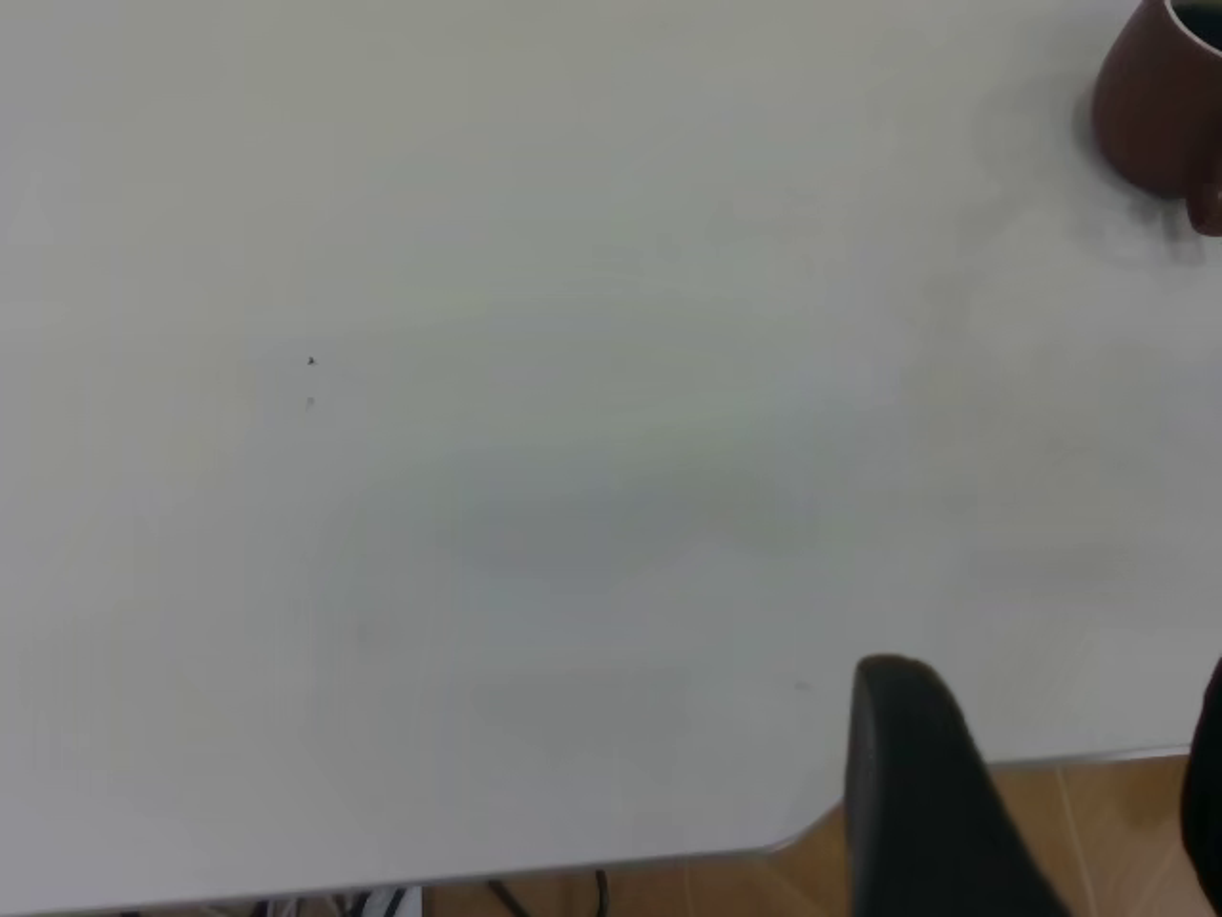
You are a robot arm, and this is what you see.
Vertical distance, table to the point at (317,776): 0.0 inches
